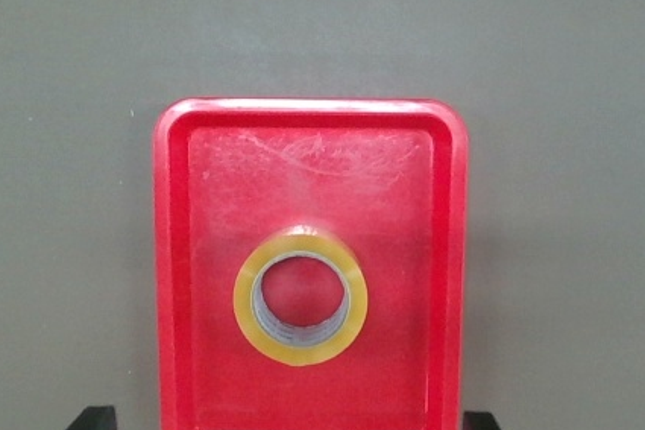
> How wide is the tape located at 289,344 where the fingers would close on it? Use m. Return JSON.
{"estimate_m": 0.114}
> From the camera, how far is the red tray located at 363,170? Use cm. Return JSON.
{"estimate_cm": 52.3}
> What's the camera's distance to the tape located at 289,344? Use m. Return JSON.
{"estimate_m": 0.495}
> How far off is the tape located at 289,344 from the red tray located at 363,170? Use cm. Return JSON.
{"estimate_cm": 16.3}
